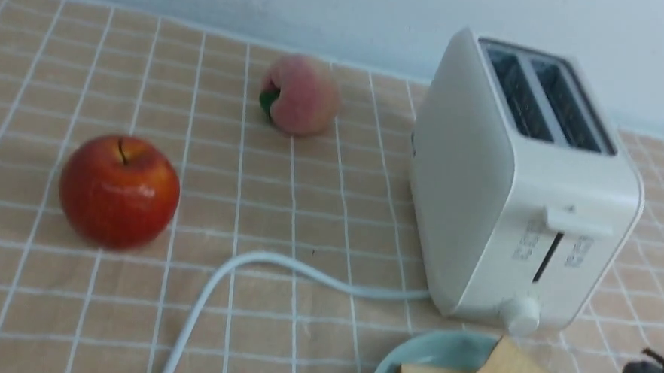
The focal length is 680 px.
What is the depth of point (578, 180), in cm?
47.2
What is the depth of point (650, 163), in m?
0.922
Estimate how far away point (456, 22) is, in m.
0.799
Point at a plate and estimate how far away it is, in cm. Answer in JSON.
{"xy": [443, 349], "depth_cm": 53.6}
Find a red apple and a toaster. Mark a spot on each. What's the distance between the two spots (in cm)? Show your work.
Red apple: at (117, 178), depth ≈ 46.5 cm
Toaster: at (529, 191), depth ≈ 46.3 cm
Gap across the image ≈ 28.1 cm
Depth gap = 46.5 − 46.3 = 0.2 cm
Distance = √(gap across the image² + depth gap²) = √(28.1² + 0.2²) = 28.1 cm
